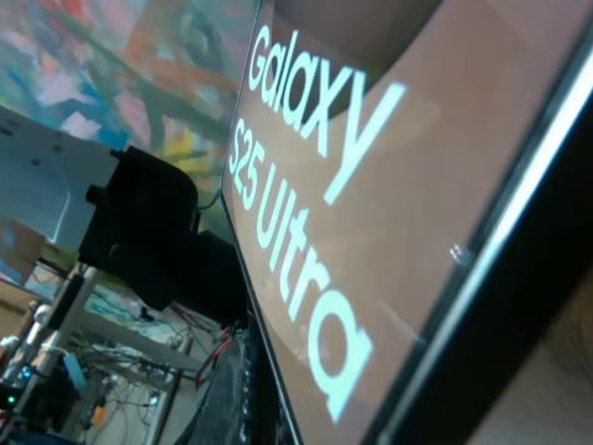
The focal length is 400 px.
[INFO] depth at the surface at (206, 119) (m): 1.018
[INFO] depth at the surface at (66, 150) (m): 0.245
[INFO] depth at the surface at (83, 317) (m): 1.400
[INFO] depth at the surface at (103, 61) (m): 0.928
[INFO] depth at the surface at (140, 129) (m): 1.108
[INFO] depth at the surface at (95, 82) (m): 0.992
